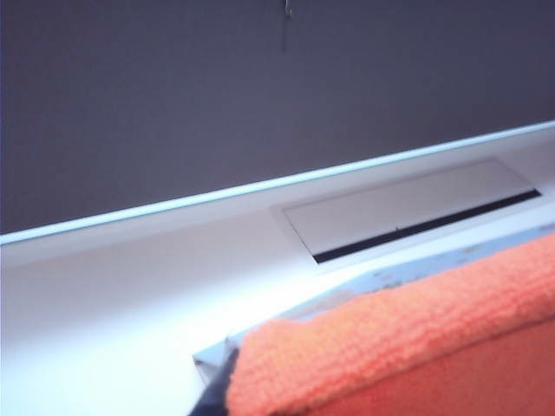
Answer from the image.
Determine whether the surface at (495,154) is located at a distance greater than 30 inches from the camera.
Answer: no
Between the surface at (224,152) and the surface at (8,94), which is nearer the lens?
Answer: the surface at (8,94)
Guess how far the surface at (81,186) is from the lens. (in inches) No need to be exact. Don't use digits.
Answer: sixteen inches
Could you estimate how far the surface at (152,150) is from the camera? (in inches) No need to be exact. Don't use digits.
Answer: sixteen inches
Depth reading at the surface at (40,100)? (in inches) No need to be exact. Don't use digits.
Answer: thirteen inches
